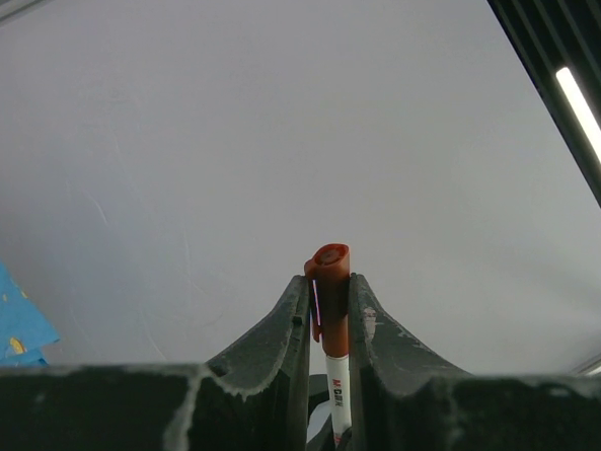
If you measured straight from the point at (x=283, y=118) to the point at (x=592, y=144) with a ruler, what would you get?
76.9 in
If you measured straight from the point at (x=472, y=441) to the point at (x=219, y=286) with a ruler, what would you get?
29.0 in
If you measured straight from the point at (x=280, y=329) to the point at (x=548, y=123) with a ruler, what would you get?
31.0 in
Find the depth of the point at (x=548, y=123).
28.5 in
The point at (x=283, y=118): more than 12 in from the lens or not?
Yes
